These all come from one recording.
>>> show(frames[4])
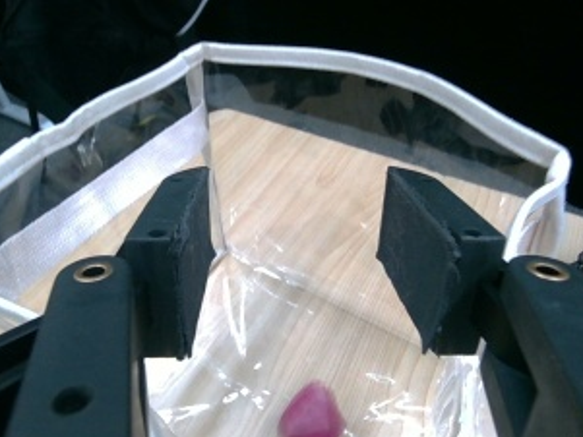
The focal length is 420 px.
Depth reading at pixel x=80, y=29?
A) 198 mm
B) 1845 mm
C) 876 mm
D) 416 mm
C) 876 mm

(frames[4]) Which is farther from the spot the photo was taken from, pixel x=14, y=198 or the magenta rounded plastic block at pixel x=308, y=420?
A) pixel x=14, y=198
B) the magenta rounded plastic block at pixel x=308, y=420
B) the magenta rounded plastic block at pixel x=308, y=420

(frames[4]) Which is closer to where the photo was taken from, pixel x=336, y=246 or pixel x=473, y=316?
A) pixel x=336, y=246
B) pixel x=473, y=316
B) pixel x=473, y=316

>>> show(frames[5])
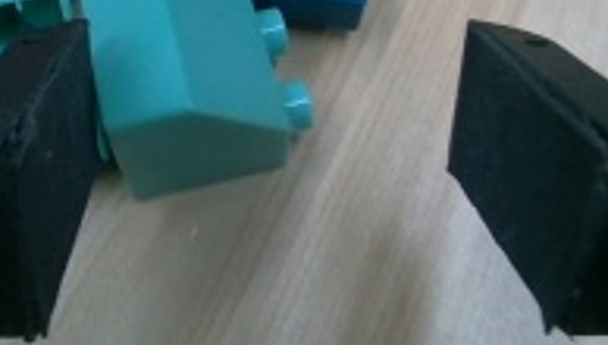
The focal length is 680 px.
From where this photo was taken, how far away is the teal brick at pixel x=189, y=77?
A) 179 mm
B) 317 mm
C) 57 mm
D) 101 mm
D) 101 mm

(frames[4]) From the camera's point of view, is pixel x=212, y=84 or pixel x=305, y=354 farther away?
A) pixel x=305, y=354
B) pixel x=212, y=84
A) pixel x=305, y=354

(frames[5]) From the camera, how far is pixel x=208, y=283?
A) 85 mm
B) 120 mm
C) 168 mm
B) 120 mm

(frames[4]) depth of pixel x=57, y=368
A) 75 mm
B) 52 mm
B) 52 mm

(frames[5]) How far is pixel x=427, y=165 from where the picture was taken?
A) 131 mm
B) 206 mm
A) 131 mm

